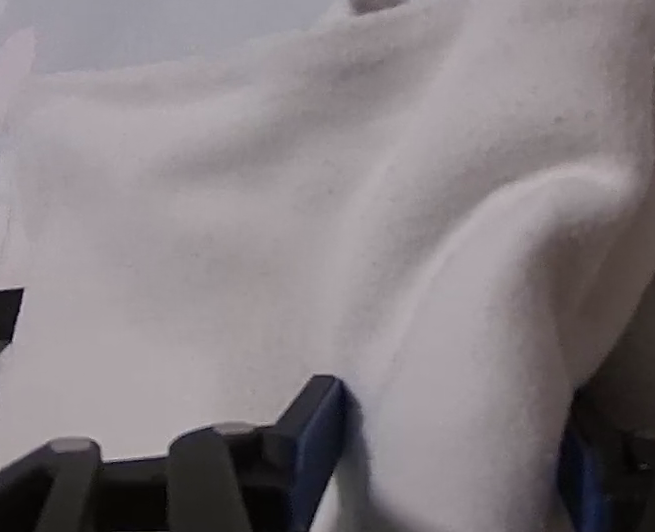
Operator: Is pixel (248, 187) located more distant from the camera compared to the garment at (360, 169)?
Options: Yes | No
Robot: Yes
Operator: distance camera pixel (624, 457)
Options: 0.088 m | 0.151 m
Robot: 0.088 m
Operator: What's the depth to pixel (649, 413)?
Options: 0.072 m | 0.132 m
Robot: 0.132 m
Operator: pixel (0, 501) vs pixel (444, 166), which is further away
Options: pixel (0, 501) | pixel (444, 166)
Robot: pixel (444, 166)
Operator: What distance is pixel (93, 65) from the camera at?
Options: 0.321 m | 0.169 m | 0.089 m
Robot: 0.321 m
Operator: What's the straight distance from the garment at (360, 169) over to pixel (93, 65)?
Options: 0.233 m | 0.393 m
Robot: 0.233 m
